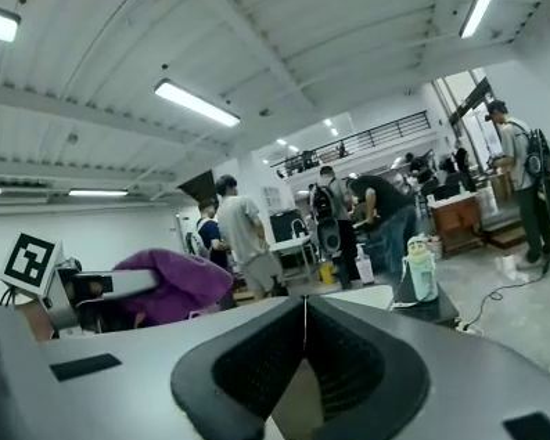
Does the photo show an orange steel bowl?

No.

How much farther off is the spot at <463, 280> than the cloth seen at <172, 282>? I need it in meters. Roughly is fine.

1.4

